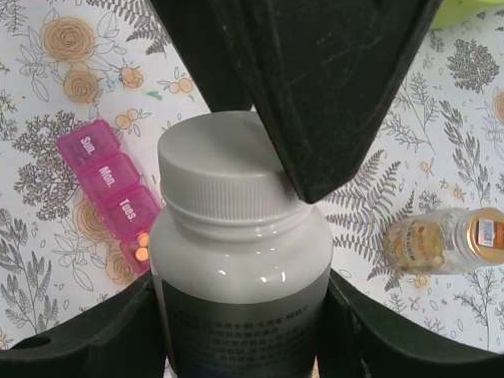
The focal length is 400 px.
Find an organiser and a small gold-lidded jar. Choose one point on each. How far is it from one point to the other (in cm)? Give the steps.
Organiser: at (107, 174), depth ≈ 28.2 cm
Small gold-lidded jar: at (452, 240), depth ≈ 27.2 cm
Difference across the image ≈ 24.7 cm
Depth difference = 28.2 − 27.2 = 1.0 cm
Distance = √(difference across the image² + depth difference²) = √(24.7² + 1.0²) = 24.7 cm
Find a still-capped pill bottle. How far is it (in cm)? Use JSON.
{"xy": [240, 252], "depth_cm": 9.0}
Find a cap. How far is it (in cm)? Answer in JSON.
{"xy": [222, 174], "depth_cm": 7.9}
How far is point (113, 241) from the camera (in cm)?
29.9
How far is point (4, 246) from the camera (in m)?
0.281
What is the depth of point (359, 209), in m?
0.348
